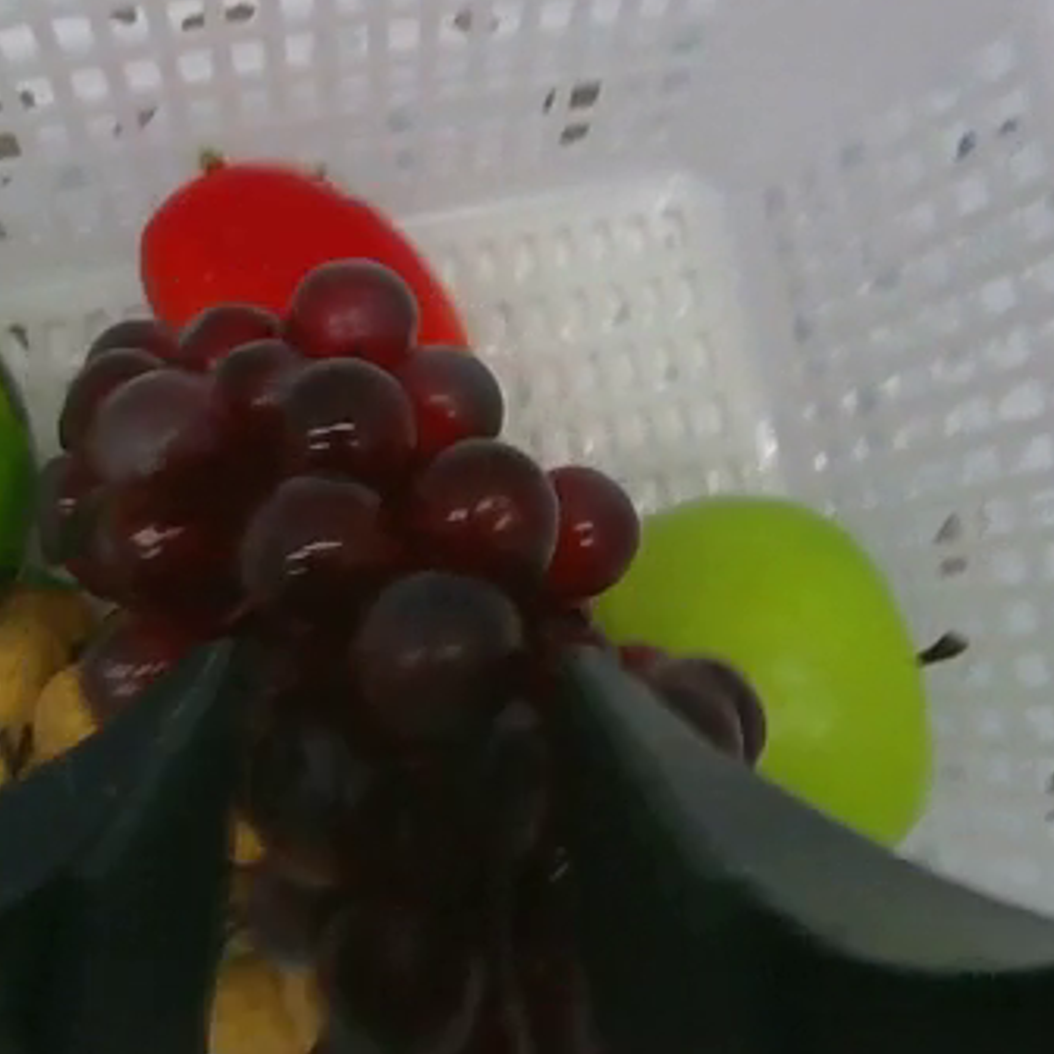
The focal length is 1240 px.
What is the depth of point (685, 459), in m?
0.300
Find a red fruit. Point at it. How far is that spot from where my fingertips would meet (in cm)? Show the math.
Where the fingertips would meet: pixel (393, 676), depth: about 14.9 cm
Red fruit: pixel (243, 233), depth: about 24.6 cm
Forward = object depth - fingertip depth = 24.6 - 14.9 = 9.7 cm
Right of the fingertips: about -3.1 cm
Down from the fingertips: about -7.6 cm
Total distance = sqrt(forward^2 + right^2 + down^2) = sqrt(9.7^2 + (-3.1)^2 + (-7.6)^2) = 12.7 cm
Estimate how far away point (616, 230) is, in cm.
30.6
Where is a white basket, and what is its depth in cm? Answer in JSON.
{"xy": [738, 70], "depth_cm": 27.0}
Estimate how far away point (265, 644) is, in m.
0.155
